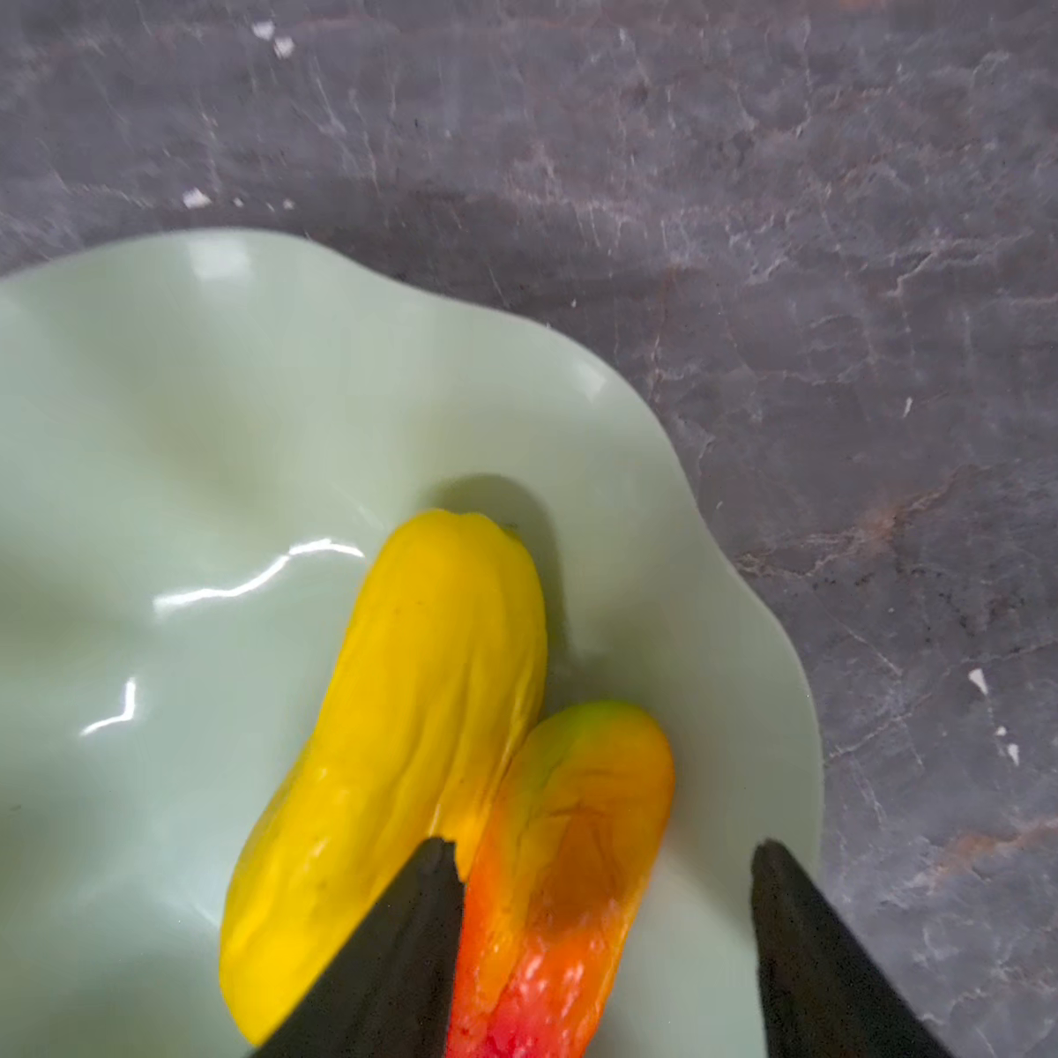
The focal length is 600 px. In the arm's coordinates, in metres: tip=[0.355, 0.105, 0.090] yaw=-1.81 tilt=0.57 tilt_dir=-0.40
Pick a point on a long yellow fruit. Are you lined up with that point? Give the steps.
Long yellow fruit: at (433, 699)
Spot straight below the gripper: (593, 805)
Gap right in the image ≈ -0.032 m
Gap up in the image ≈ 0.021 m
Image right, in the arm's axes = (cos(yaw), sin(yaw)) = (cos(-1.81), sin(-1.81)) = (-0.237, -0.972)
Image up, in the arm's axes = (-sin(yaw), cos(yaw)) = (0.972, -0.237)
Move = gap right × image right + gap up × image up = -0.032 × (-0.237, -0.972) + 0.021 × (0.972, -0.237) = (0.028, 0.026) m
Goal = tip + move = (0.355, 0.105) + (0.028, 0.026) = (0.383, 0.131) m
Distance to move = √(0.028² + 0.026²) = 0.038 m
Lined up (within 0.02 m)? 0.038 ≥ 0.02, so no
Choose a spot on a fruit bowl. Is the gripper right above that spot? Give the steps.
Fruit bowl: at (115, 457)
Spot straight below the gripper: (593, 805)
Gap right in the image ≈ -0.101 m
Gap up in the image ≈ 0.068 m
Image right, in the arm's axes = (cos(yaw), sin(yaw)) = (cos(-1.81), sin(-1.81)) = (-0.237, -0.972)
Image up, in the arm's axes = (-sin(yaw), cos(yaw)) = (0.972, -0.237)
Move = gap right × image right + gap up × image up = -0.101 × (-0.237, -0.972) + 0.068 × (0.972, -0.237) = (0.090, 0.082) m
Goal = tip + move = (0.355, 0.105) + (0.090, 0.082) = (0.445, 0.187) m
Distance to move = √(0.090² + 0.082²) = 0.122 m
Lined up (within 0.02 m)? 0.122 ≥ 0.02, so no
